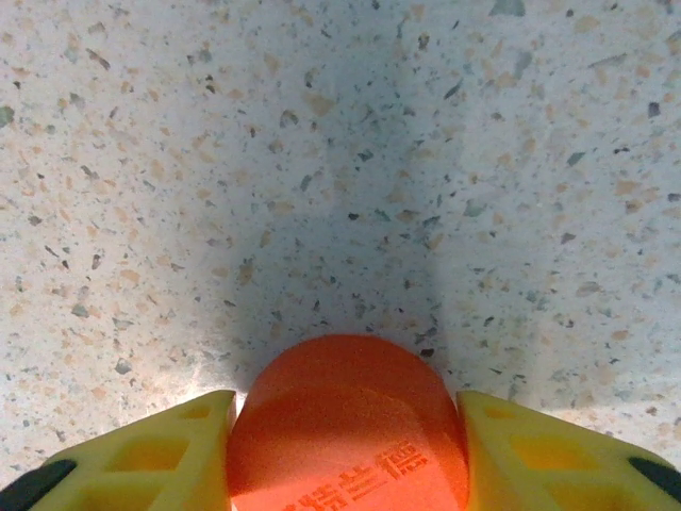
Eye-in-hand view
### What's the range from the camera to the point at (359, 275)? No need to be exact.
89 millimetres

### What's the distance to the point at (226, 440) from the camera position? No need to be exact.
77 millimetres

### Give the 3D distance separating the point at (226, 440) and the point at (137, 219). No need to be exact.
50 millimetres

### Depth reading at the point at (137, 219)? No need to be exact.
90 millimetres

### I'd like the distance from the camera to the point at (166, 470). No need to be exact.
71 millimetres

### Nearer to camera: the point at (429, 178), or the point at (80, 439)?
the point at (429, 178)

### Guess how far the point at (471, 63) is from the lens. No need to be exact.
74 millimetres

